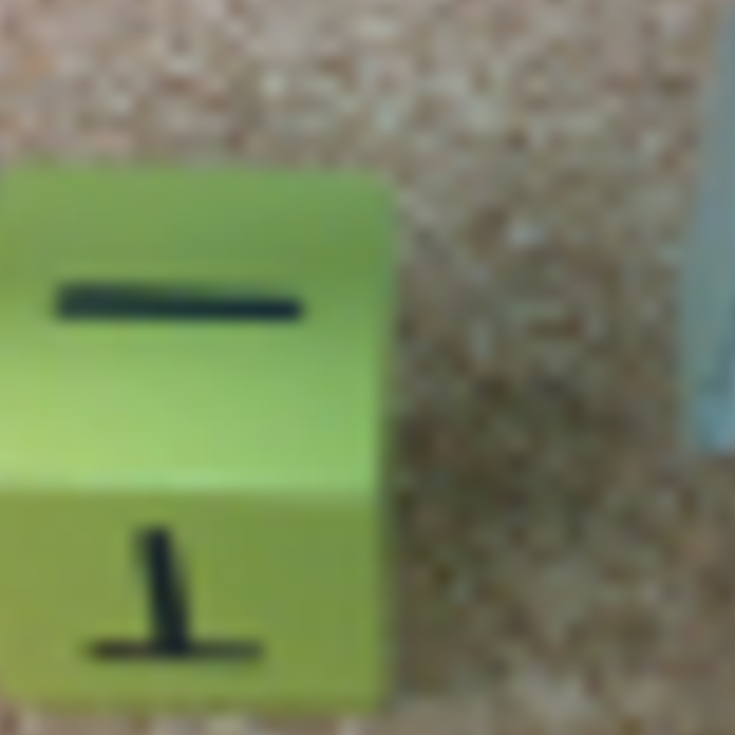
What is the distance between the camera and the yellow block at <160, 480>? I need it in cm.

Around 15.3 centimeters.

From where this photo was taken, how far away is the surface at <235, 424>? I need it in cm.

15.5 centimeters from the camera.

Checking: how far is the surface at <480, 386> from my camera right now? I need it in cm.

The surface at <480, 386> sits about 18.9 centimeters away.

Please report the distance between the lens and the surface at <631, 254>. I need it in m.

0.198 meters or so.

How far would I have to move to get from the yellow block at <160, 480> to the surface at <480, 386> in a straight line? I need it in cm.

roughly 4.5 centimeters

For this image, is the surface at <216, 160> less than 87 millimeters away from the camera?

Nope.

